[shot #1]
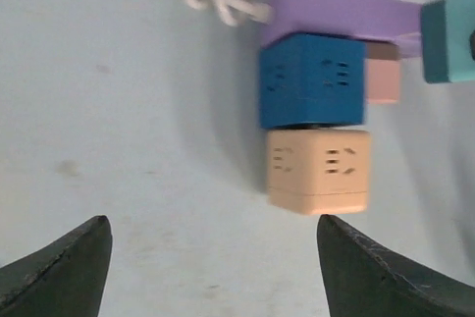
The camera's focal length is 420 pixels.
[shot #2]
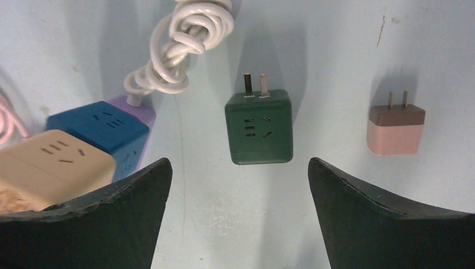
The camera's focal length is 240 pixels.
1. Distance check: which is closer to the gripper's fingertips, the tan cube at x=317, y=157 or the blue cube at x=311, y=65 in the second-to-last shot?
tan cube
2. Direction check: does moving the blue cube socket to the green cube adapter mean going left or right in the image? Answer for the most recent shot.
right
